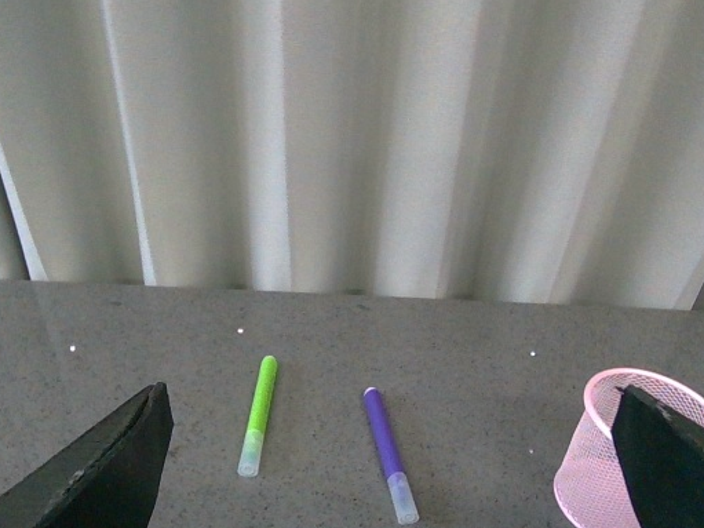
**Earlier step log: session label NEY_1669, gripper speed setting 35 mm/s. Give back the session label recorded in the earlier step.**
The session label recorded in the earlier step was NEY_1669.

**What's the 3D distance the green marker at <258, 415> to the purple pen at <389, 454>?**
4.6 inches

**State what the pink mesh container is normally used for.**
It is normally used for holding pens and other small desk items.

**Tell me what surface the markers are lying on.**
The markers are lying on a grey speckled tabletop.

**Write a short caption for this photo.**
A robot gripper faces two markers and a pink mesh holder on a grey surface in front of a pale curtain.

